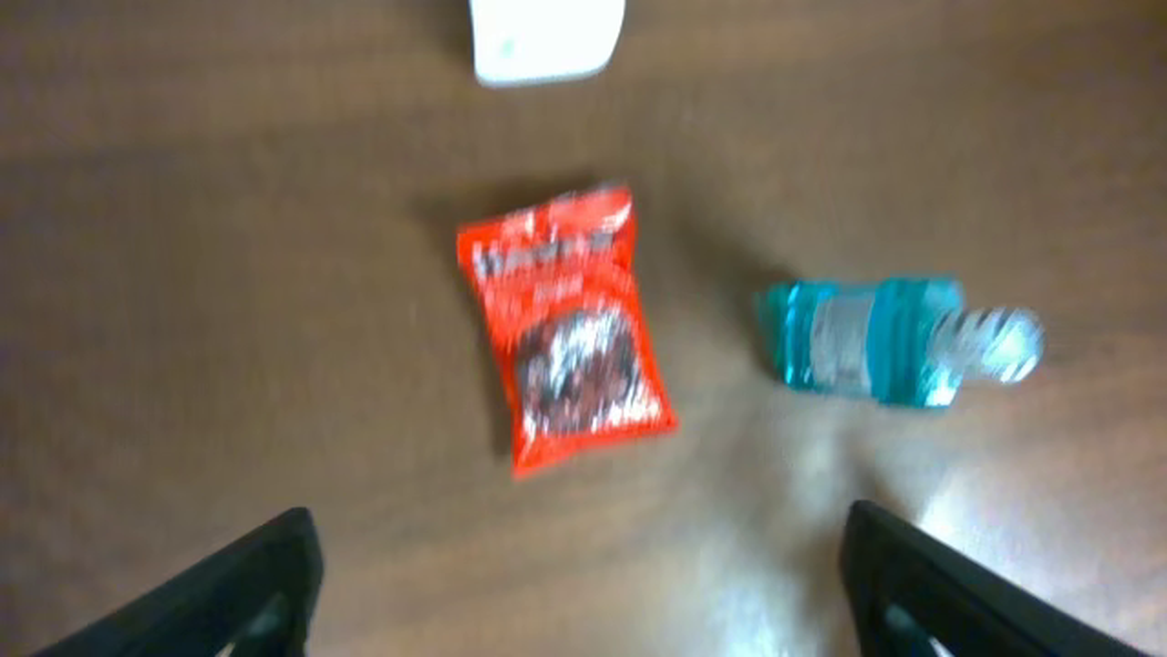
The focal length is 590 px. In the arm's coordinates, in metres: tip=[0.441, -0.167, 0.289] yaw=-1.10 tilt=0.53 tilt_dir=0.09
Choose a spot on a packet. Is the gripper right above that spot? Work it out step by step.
Packet: pixel (544, 258)
Going straight down, the gripper lands at: (486, 397)
Offset right in the picture ≈ 0.032 m
Offset up in the picture ≈ 0.087 m
Picture right, in the arm's axes = (cos(yaw), sin(yaw)) = (cos(-1.10), sin(-1.10)) = (0.454, -0.891)
Picture up, in the arm's axes = (-sin(yaw), cos(yaw)) = (0.891, 0.454)
Move = offset right * picture right + offset up * picture up = 0.032 * (0.454, -0.891) + 0.087 * (0.891, 0.454) = (0.092, 0.011) m
Goal = tip + move = (0.441, -0.167) + (0.092, 0.011) = (0.533, -0.156) m
Length of the move = sqrt(0.092^2 + 0.011^2) = 0.093 m
Lined up (within 0.02 m)? 0.093 >= 0.02, so no
